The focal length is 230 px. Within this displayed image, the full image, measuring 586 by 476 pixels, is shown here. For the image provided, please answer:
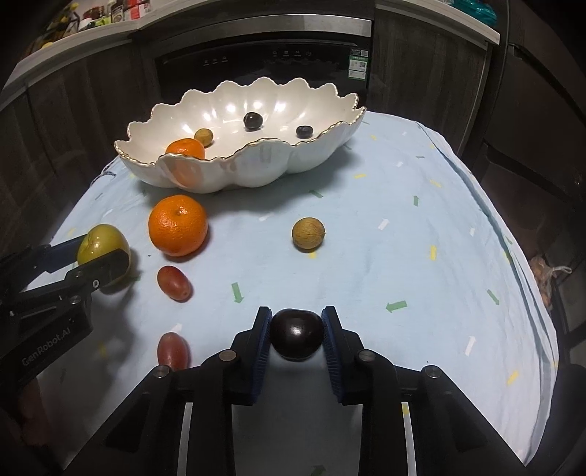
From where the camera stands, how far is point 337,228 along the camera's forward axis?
0.17 m

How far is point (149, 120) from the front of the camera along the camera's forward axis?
0.713 feet

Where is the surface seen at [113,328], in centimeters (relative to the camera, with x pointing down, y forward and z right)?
(5.4, 11.4, -13.1)

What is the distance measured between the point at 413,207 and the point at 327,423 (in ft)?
0.61

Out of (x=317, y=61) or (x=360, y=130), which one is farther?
(x=317, y=61)

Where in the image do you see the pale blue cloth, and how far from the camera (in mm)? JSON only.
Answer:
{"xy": [421, 238], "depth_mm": 162}

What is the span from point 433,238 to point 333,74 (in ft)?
1.61

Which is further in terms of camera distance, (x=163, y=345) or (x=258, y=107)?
(x=258, y=107)

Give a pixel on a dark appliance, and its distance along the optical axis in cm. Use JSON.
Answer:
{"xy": [278, 62], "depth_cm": 40.1}

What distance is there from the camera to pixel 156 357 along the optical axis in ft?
0.35

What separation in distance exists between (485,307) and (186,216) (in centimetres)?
22.6

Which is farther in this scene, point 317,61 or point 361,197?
point 317,61

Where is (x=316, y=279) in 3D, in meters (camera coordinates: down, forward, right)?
(0.017, 0.143, 0.013)

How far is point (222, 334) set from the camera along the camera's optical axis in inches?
4.71

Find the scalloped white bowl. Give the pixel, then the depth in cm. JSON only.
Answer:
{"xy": [256, 168], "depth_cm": 14.6}

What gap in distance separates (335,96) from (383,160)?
10.9 centimetres

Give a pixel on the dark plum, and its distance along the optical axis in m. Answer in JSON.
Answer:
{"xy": [297, 336], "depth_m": 0.100}

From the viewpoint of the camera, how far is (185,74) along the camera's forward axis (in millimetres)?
414

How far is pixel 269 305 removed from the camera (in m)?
0.13

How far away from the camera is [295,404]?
9.6cm

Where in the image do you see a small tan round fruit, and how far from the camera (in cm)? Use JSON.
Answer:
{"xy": [308, 233], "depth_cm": 14.8}

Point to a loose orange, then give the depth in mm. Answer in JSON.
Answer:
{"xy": [178, 225], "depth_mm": 135}

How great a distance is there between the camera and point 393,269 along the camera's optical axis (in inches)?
5.73
